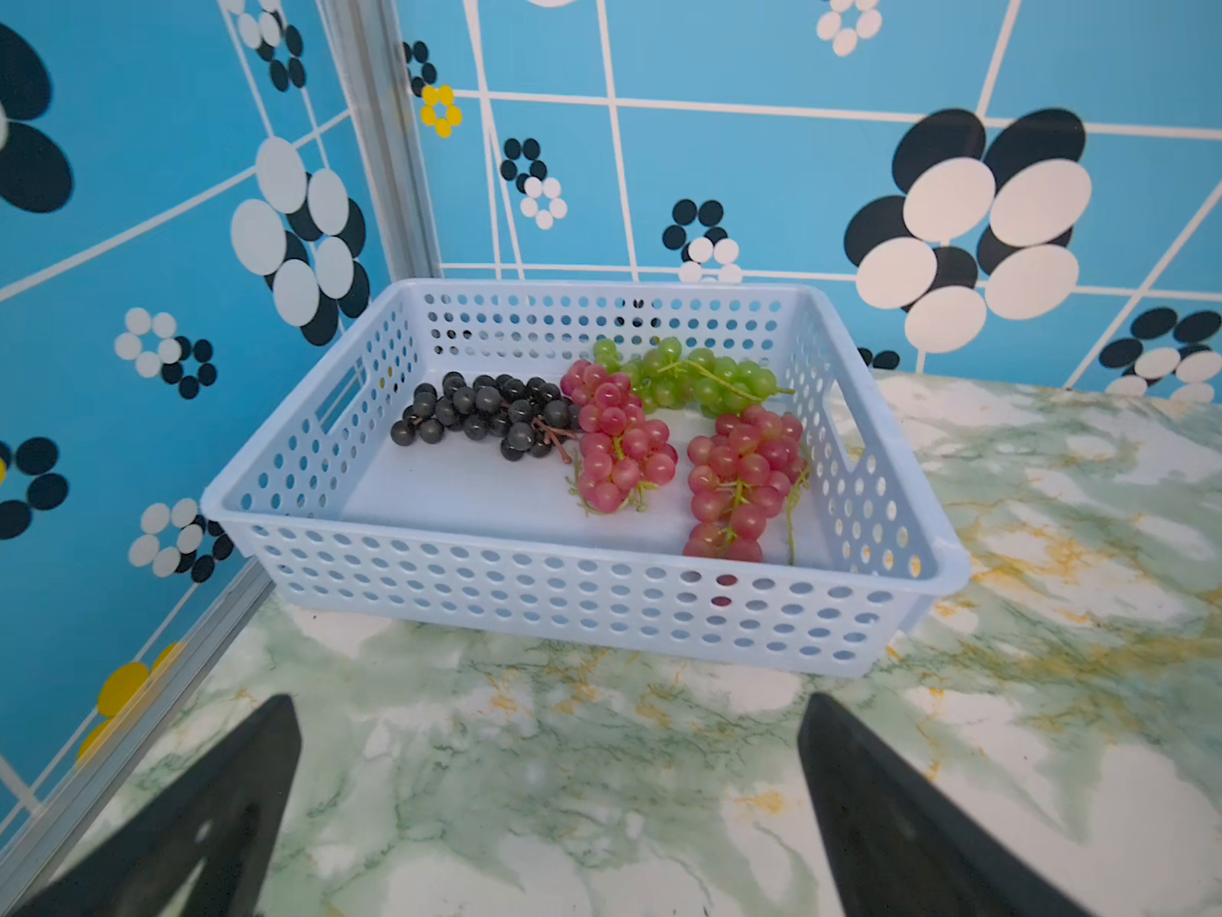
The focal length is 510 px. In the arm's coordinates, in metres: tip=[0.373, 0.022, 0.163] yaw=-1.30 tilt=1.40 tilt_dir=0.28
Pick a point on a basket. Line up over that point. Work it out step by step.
Basket: at (573, 610)
Going straight down, the gripper lands: below the picture
Offset right in the picture ~ 0.011 m
Offset up in the picture ~ 0.105 m
Picture right, in the arm's axes = (cos(yaw), sin(yaw)) = (cos(-1.30), sin(-1.30)) = (0.267, -0.964)
Picture up, in the arm's axes = (-sin(yaw), cos(yaw)) = (0.964, 0.267)
Move = offset right * picture right + offset up * picture up = 0.011 * (0.267, -0.964) + 0.105 * (0.964, 0.267) = (0.104, 0.017) m
New position = tip + move = (0.373, 0.022) + (0.104, 0.017) = (0.477, 0.039) m
Length of the move = sqrt(0.104**2 + 0.017**2) = 0.105 m
Lined up before moving (within 0.02 m)? 0.105 >= 0.02, so no
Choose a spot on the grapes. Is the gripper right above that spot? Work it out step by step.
Grapes: at (622, 445)
Going straight down, the gripper lands: below the picture
Offset right in the picture ~ 0.048 m
Offset up in the picture ~ 0.219 m
Picture right, in the arm's axes = (cos(yaw), sin(yaw)) = (cos(-1.30), sin(-1.30)) = (0.267, -0.964)
Picture up, in the arm's axes = (-sin(yaw), cos(yaw)) = (0.964, 0.267)
Move = offset right * picture right + offset up * picture up = 0.048 * (0.267, -0.964) + 0.219 * (0.964, 0.267) = (0.224, 0.012) m
New position = tip + move = (0.373, 0.022) + (0.224, 0.012) = (0.597, 0.034) m
Length of the move = sqrt(0.224**2 + 0.012**2) = 0.224 m
Lined up (within 0.02 m)? 0.224 >= 0.02, so no
